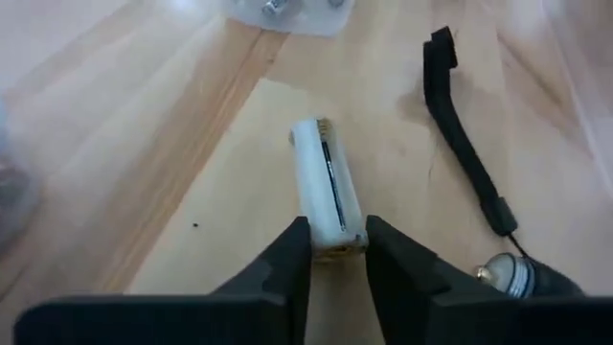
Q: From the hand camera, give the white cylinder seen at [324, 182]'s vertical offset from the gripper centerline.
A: I'd say 17 mm up.
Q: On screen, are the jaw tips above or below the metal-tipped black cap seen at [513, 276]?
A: In the photo, the jaw tips are above the metal-tipped black cap seen at [513, 276].
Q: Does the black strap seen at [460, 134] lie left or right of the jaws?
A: The black strap seen at [460, 134]? right.
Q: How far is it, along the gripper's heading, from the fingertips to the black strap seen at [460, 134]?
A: Around 54 mm forward.
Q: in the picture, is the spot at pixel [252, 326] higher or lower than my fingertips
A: In the picture, the spot at pixel [252, 326] appears lower than the fingertips.
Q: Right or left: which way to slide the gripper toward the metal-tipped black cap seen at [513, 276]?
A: Right.
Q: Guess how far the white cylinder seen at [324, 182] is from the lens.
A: Around 107 mm.
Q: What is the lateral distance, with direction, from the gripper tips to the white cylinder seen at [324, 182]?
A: 5 mm to the left or so.
